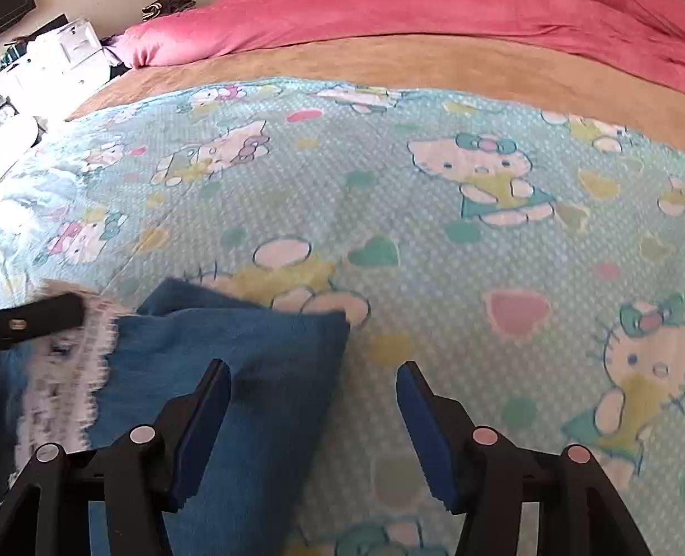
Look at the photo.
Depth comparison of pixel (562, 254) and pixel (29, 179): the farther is pixel (29, 179).
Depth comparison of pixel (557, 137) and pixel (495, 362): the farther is pixel (557, 137).
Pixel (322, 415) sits 5.1 in from the camera.
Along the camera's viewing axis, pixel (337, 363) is 5.5 in out.
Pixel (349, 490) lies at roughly 4.6 in from the camera.
